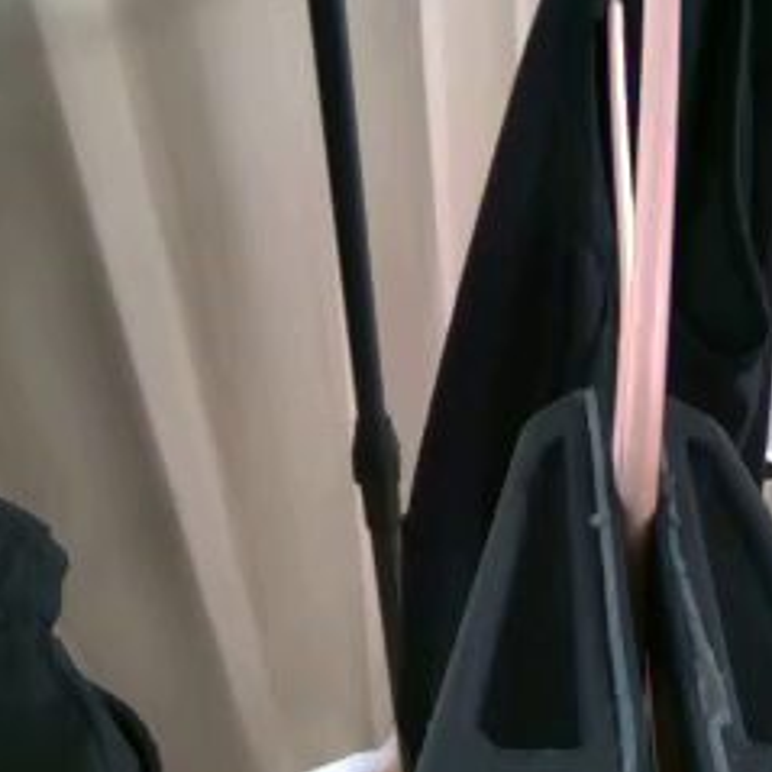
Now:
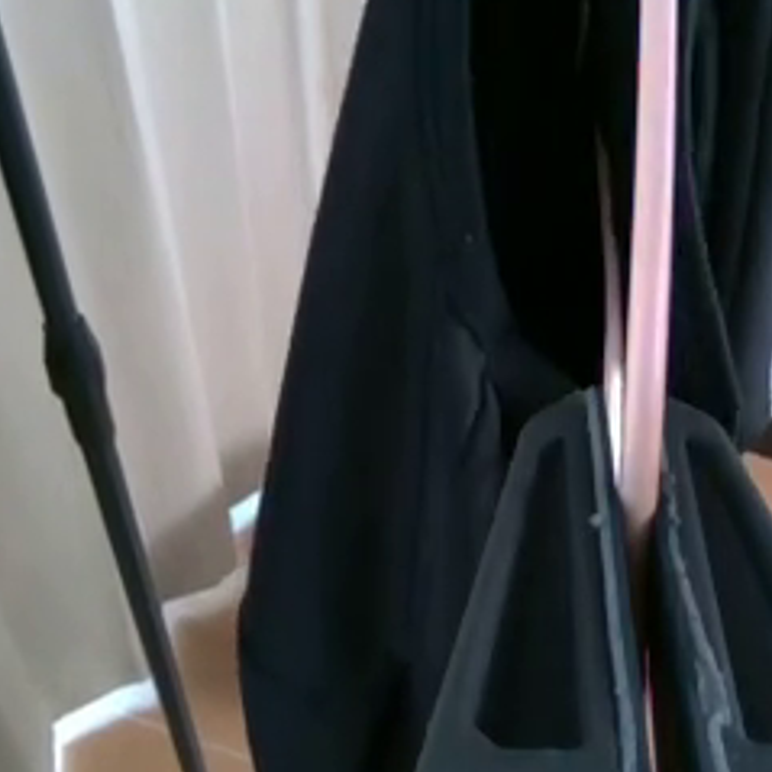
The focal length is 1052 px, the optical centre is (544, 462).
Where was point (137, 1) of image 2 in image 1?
[452, 137]
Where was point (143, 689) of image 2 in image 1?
[378, 757]
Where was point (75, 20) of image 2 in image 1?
[400, 155]
